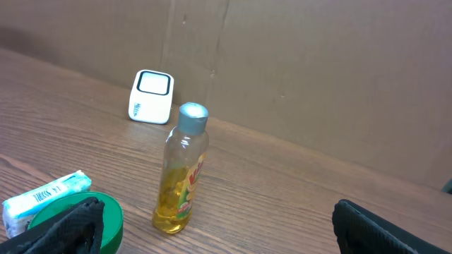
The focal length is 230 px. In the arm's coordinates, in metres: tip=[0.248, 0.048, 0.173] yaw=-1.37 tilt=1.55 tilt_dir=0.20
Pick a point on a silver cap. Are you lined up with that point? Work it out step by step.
Silver cap: at (193, 119)
Where the gripper would land, going straight down: below the image
Offset right in the image ≈ -0.025 m
Offset up in the image ≈ 0.141 m
Image right, in the arm's axes = (cos(yaw), sin(yaw)) = (cos(-1.37), sin(-1.37)) = (0.199, -0.980)
Image up, in the arm's axes = (-sin(yaw), cos(yaw)) = (0.980, 0.199)
Move = offset right × image right + offset up × image up = -0.025 × (0.199, -0.980) + 0.141 × (0.980, 0.199) = (0.133, 0.053) m
Target = tip + move = (0.248, 0.048) + (0.133, 0.053) = (0.381, 0.101) m
Length of the move = √(0.133² + 0.053²) = 0.143 m
Lined up (within 0.02 m)? 0.143 ≥ 0.02, so no
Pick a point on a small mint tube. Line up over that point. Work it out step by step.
Small mint tube: at (46, 196)
Where the gripper would land, going straight down: below the image
Offset right in the image ≈ -0.154 m
Offset up in the image ≈ 0.105 m
Image right, in the arm's axes = (cos(yaw), sin(yaw)) = (cos(-1.37), sin(-1.37)) = (0.199, -0.980)
Image up, in the arm's axes = (-sin(yaw), cos(yaw)) = (0.980, 0.199)
Move = offset right × image right + offset up × image up = -0.154 × (0.199, -0.980) + 0.105 × (0.980, 0.199) = (0.072, 0.172) m
Target = tip + move = (0.248, 0.048) + (0.072, 0.172) = (0.320, 0.220) m
Length of the move = √(0.072² + 0.172²) = 0.186 m
Lined up before moving (within 0.02 m)? 0.186 ≥ 0.02, so no
